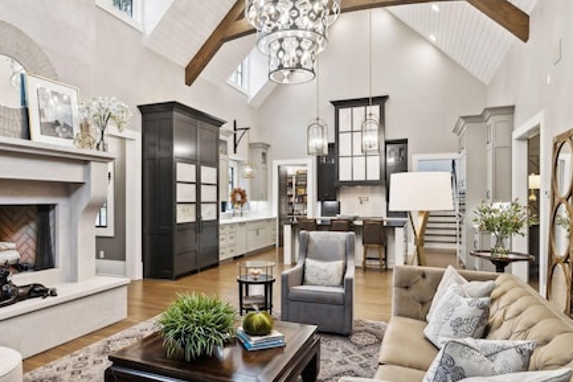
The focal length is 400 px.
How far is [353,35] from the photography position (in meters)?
9.77

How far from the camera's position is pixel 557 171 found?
13.7 ft

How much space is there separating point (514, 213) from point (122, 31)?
547 centimetres

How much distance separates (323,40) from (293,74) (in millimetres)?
283

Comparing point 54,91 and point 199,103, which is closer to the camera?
point 54,91

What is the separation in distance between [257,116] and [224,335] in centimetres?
879

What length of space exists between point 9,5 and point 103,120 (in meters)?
1.19

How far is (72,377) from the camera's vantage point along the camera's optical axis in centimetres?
263

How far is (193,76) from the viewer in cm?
718

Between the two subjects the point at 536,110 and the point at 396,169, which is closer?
the point at 536,110

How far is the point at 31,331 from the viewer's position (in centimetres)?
298

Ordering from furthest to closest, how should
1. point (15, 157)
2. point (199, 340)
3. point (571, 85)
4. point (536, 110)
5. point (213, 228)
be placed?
point (213, 228)
point (536, 110)
point (571, 85)
point (15, 157)
point (199, 340)

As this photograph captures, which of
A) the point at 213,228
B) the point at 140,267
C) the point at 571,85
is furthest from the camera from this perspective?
the point at 213,228

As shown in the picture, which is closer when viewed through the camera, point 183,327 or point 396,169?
point 183,327

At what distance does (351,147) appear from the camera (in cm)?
956

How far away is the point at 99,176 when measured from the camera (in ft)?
12.6

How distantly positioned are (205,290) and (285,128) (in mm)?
5924

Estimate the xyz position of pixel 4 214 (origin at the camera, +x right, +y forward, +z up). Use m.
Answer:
(-2.58, 3.44, -0.22)

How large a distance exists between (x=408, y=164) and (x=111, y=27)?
6.80 m

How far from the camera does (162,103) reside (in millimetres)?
5853

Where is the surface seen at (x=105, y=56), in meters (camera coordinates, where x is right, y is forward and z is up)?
(-2.51, 5.33, 1.86)

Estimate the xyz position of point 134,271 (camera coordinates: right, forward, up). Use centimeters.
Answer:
(-234, 588, -123)

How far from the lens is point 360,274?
651cm
